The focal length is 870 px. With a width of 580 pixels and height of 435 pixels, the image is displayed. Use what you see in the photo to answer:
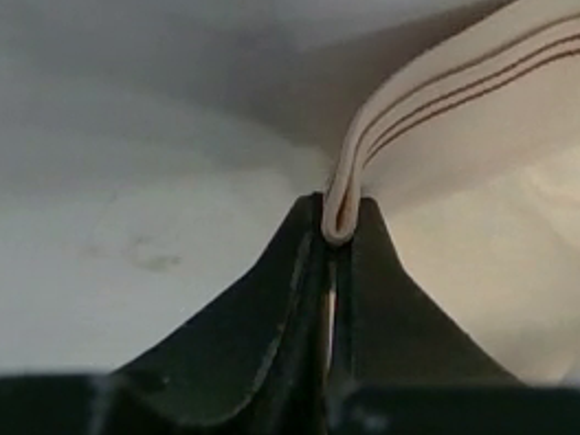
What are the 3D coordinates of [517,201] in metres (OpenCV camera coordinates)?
(0.049, -0.004, 0.183)

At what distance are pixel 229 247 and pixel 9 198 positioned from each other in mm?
50

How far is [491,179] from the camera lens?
0.172 meters

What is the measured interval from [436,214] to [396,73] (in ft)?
0.170

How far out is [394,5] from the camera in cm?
12.7

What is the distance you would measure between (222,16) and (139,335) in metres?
0.118

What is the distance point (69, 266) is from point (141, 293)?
0.074 ft

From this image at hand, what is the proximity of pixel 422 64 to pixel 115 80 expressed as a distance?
0.047 meters

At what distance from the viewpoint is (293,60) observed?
135 mm

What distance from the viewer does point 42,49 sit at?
0.124 meters

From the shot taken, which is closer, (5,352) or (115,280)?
(115,280)

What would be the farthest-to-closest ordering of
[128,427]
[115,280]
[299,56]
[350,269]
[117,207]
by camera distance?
1. [115,280]
2. [117,207]
3. [299,56]
4. [350,269]
5. [128,427]

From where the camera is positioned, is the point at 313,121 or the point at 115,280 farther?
the point at 115,280

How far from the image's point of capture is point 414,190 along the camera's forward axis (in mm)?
166

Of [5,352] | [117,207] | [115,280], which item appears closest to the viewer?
[117,207]

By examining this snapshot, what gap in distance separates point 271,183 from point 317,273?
0.062 meters

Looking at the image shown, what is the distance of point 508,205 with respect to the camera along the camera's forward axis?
18.3 centimetres

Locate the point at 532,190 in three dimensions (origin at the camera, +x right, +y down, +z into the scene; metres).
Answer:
(0.051, -0.006, 0.180)

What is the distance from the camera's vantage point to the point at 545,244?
7.99 inches

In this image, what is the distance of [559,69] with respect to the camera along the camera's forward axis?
0.470 ft

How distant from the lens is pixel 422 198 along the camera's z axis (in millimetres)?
171

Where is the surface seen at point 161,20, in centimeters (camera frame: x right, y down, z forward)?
(-1.8, -2.8, 12.2)
